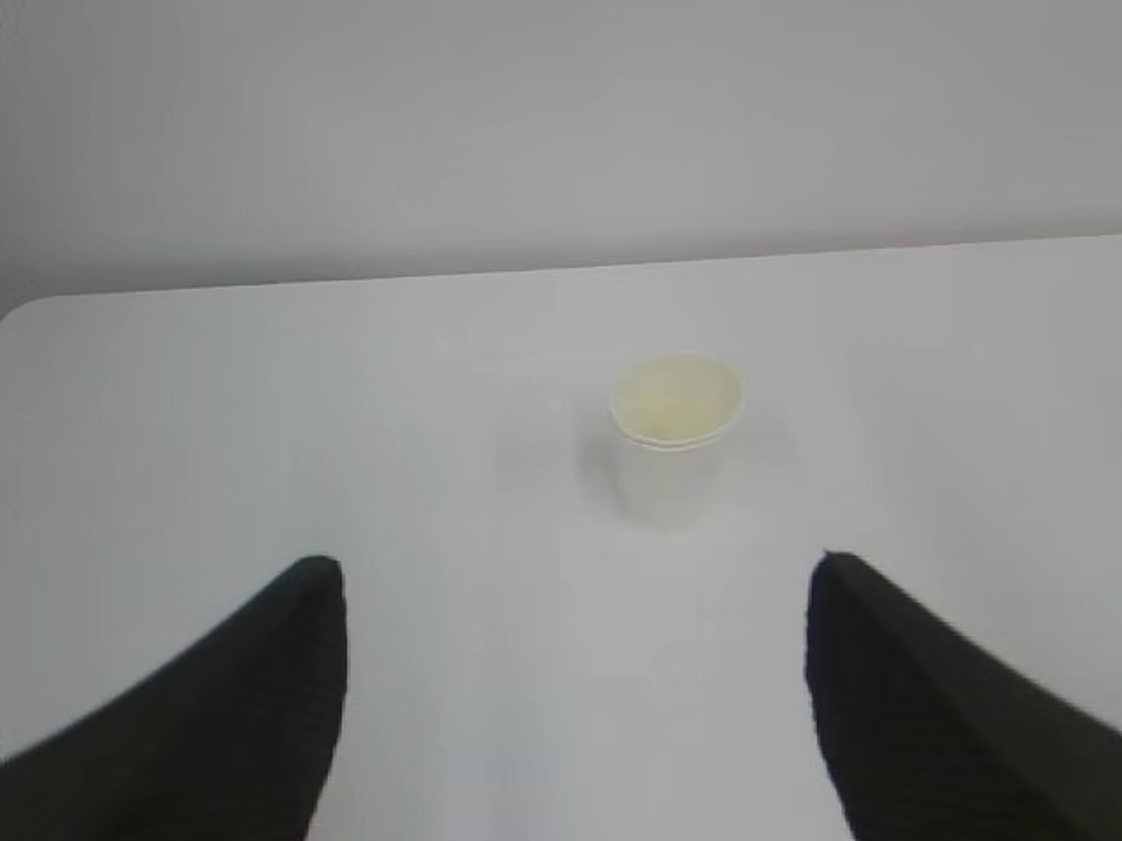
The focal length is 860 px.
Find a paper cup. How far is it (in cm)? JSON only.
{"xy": [675, 403], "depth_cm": 49.7}
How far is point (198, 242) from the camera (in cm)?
68.5
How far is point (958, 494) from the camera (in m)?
0.512
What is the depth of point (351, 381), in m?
0.595
